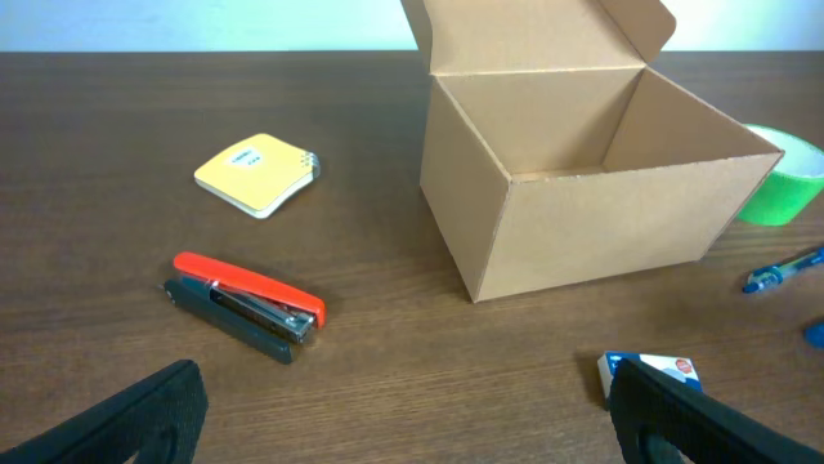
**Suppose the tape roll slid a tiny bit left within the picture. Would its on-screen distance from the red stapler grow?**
no

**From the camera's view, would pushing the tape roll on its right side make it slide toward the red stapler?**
yes

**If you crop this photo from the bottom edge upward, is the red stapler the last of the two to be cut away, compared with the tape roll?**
no

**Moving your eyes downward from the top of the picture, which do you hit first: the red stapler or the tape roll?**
the tape roll

